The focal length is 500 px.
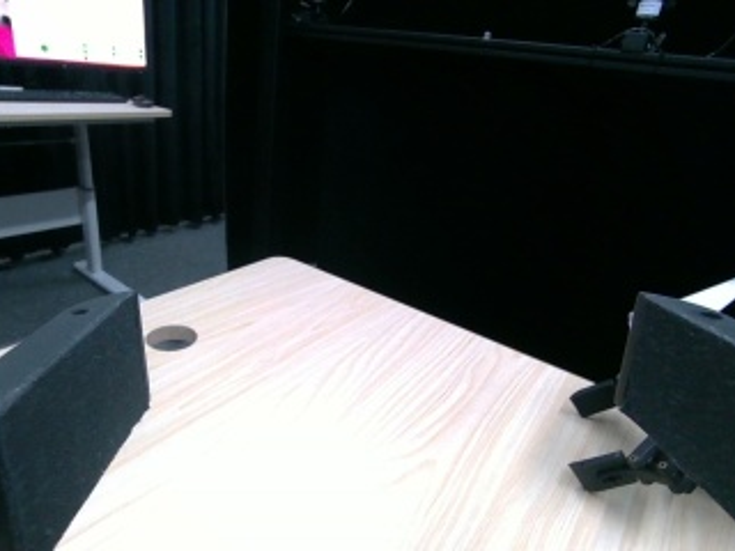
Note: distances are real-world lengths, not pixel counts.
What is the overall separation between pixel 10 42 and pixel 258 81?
32.73 inches

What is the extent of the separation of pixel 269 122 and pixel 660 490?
4.930 feet

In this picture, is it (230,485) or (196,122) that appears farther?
(196,122)

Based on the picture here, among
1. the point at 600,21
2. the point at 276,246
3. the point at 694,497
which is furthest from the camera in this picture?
the point at 276,246

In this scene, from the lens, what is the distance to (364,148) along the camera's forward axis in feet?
5.392

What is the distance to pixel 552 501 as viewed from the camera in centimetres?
37.2

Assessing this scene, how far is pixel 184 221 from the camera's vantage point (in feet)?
8.964

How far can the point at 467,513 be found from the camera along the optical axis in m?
0.351

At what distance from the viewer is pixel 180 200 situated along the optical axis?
8.643 feet

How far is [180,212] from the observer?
8.715 ft

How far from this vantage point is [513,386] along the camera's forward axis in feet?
1.644

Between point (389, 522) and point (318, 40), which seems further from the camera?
point (318, 40)

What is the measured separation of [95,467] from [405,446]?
0.351 m

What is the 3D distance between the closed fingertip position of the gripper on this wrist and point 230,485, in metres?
0.282

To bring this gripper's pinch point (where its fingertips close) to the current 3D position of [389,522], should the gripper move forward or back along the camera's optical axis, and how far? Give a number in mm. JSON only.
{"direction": "forward", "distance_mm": 219}

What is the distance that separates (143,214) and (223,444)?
2.396 metres

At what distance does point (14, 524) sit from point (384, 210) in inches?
63.65

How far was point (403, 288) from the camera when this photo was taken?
66.18 inches

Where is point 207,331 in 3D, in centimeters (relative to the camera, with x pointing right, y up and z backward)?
(-16.7, -5.9, -51.1)

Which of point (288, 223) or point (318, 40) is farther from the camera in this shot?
point (288, 223)

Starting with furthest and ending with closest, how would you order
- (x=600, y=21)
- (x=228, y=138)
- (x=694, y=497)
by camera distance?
(x=228, y=138) > (x=600, y=21) > (x=694, y=497)

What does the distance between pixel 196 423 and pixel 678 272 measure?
3.759ft

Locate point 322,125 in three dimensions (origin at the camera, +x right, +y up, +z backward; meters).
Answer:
(-0.159, 0.525, -1.732)

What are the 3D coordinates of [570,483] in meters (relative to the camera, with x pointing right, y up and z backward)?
(0.156, -0.160, -0.392)

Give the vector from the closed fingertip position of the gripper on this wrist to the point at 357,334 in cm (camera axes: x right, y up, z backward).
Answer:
(-1.5, -5.7, -43.4)

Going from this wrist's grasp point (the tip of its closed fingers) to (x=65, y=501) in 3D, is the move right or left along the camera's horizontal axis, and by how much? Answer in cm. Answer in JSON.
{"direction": "left", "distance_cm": 4.5}

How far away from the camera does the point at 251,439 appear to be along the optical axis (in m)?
0.382
